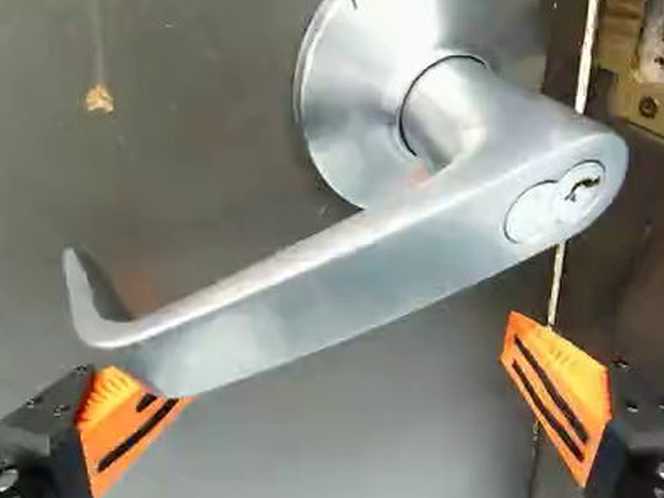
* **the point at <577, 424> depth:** 12.6 cm.
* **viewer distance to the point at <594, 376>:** 13.3 cm.
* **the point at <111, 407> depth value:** 12.5 cm.
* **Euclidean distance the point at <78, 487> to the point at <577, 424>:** 14.8 cm.
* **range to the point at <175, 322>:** 9.4 cm.
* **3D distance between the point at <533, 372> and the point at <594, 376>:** 2.4 cm.
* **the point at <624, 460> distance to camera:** 10.8 cm.
